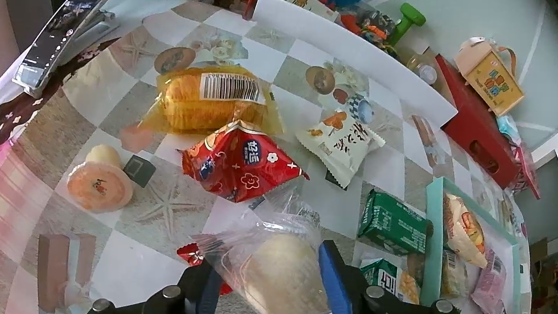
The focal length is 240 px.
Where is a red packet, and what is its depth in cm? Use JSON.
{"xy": [237, 164], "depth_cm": 15.1}
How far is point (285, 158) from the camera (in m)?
0.145
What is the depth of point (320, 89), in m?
0.264
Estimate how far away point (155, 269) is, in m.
0.141
